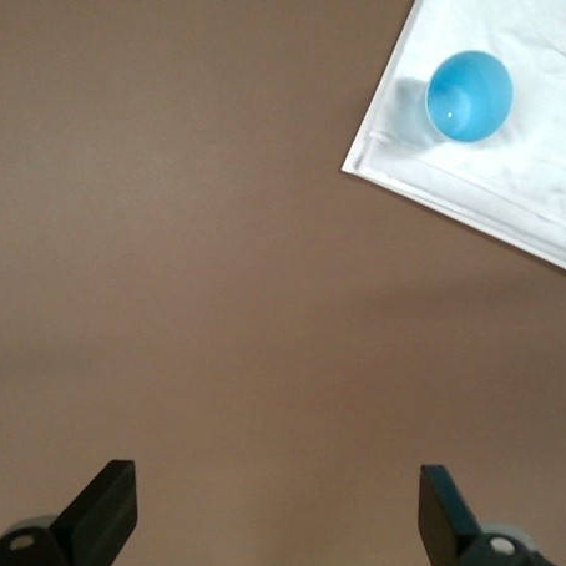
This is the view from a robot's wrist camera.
### Would the gripper still be short of the cup after advancing 0.6 m in the direction it points? Return a boolean.
False

### Which way should you move, and how far in each direction, so you point directly at the cup? (Unit: m) Positive means right and up.
0.166, 0.240

